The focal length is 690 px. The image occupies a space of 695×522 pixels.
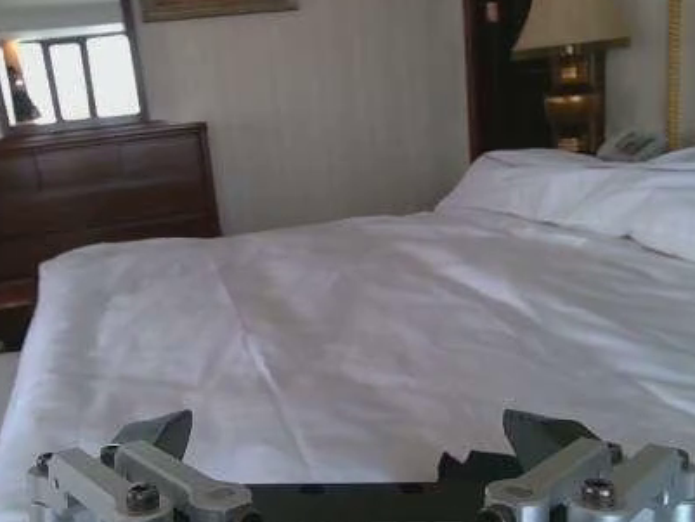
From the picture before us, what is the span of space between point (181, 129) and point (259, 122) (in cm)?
60.8

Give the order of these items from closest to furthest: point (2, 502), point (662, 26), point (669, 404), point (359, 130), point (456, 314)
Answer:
point (2, 502) < point (669, 404) < point (456, 314) < point (662, 26) < point (359, 130)

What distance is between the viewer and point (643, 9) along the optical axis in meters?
2.496

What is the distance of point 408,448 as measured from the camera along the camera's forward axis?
0.629 m

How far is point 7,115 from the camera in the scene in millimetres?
3043

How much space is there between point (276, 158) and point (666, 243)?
2.540 metres

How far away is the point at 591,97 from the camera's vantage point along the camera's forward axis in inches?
101.30

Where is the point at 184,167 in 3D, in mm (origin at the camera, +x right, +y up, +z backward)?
(-713, 409, -2967)

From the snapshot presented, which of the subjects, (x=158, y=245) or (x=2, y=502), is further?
(x=158, y=245)

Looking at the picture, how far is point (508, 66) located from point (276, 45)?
3.950ft

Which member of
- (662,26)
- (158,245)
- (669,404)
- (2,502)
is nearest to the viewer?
(2,502)

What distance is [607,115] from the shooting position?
2756mm

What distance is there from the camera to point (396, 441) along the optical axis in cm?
63.9

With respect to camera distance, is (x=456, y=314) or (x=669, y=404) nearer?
(x=669, y=404)

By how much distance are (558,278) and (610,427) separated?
0.434 m

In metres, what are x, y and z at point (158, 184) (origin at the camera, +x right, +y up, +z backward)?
(-0.821, 0.331, -2.939)

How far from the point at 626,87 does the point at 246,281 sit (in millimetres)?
2012

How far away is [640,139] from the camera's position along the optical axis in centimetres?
237.3

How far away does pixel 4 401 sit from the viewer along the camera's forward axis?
4.026 feet

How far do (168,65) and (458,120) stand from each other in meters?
1.572

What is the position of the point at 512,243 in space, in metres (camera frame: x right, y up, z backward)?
(0.319, 0.033, -1.347)

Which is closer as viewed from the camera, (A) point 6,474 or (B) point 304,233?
(A) point 6,474

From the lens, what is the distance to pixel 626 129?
8.772 feet
